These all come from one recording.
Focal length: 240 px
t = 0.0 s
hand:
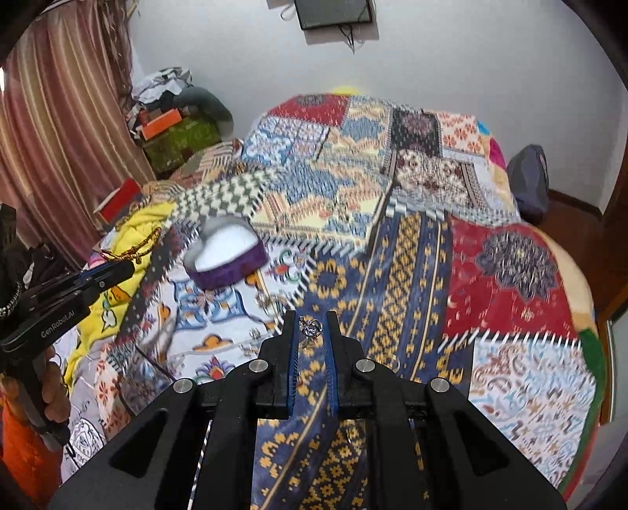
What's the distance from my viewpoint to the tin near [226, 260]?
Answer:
about 275 millimeters
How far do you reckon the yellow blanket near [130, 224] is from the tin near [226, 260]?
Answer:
about 438 millimeters
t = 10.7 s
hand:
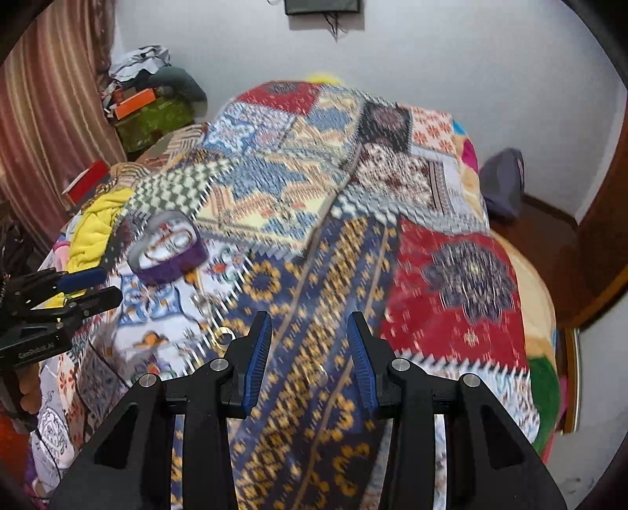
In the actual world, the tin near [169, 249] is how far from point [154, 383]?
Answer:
about 234 millimeters
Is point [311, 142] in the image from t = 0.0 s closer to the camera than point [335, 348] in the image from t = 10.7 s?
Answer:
no
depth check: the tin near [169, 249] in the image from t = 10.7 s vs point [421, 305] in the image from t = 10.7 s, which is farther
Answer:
the tin near [169, 249] in the image from t = 10.7 s
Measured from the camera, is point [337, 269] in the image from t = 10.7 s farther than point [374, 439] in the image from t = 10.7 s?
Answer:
yes
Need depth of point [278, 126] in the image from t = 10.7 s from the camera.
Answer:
about 585 millimeters
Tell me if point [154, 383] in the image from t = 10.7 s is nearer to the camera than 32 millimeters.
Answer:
no
